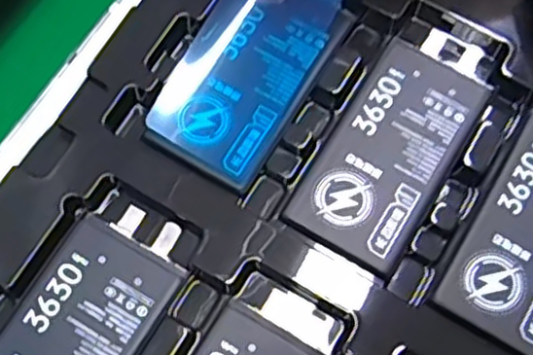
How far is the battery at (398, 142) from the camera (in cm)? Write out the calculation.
Edges: (438, 60), (331, 249)
Physical size ≈ 7.9 cm
Size in the image = √((438 − 331)² + (249 − 60)²) = 217 px
Focal length ≈ 700 px
Depth = focal length × physical size ÷ size in the image = 700 × 7.9 ÷ 217 = 25.5 cm
